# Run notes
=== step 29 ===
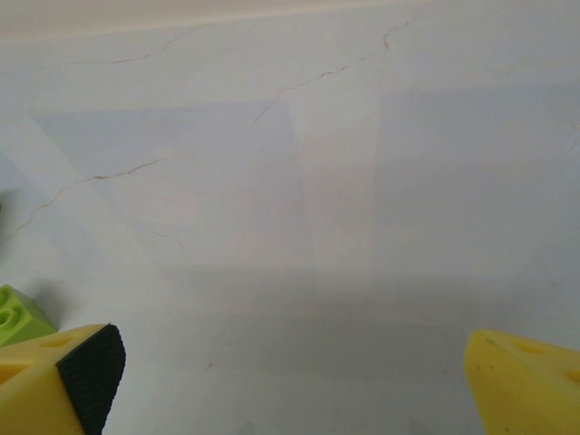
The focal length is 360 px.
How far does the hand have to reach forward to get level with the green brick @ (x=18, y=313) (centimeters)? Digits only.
5.9
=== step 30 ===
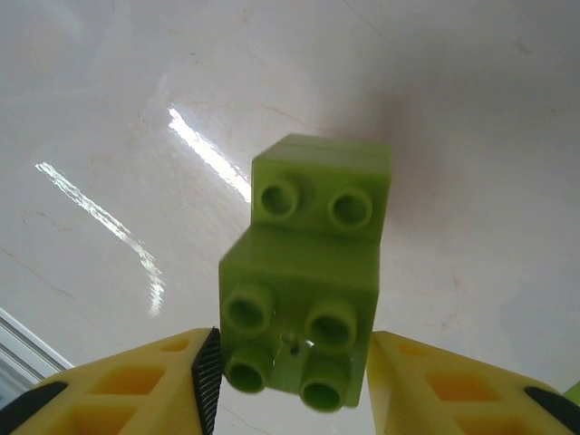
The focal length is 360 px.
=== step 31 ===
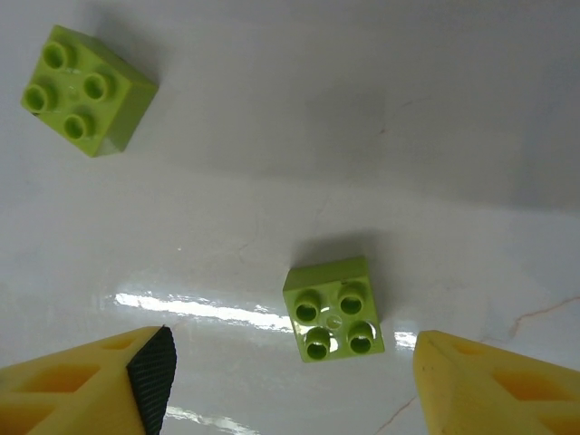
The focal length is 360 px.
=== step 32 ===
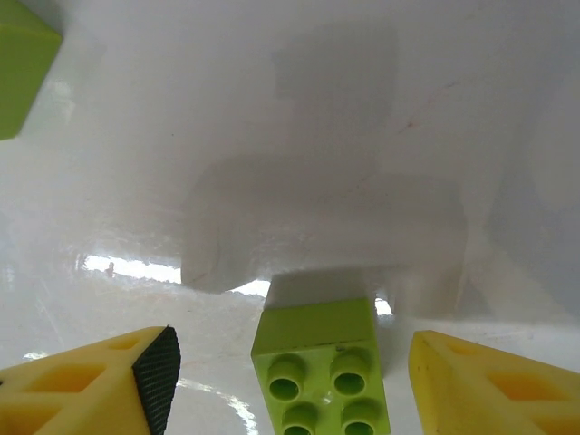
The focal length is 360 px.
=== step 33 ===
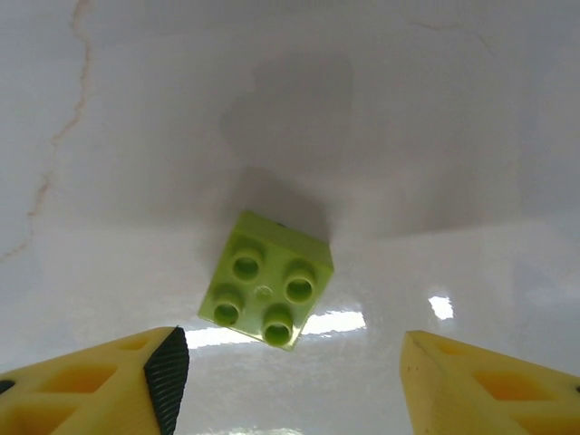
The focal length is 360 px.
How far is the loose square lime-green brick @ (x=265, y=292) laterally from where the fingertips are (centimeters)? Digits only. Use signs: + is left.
0.8
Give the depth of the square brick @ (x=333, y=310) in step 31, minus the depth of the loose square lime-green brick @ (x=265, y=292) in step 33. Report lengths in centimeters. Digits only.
2.5
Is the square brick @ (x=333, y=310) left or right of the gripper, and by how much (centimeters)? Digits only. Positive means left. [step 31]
-1.5
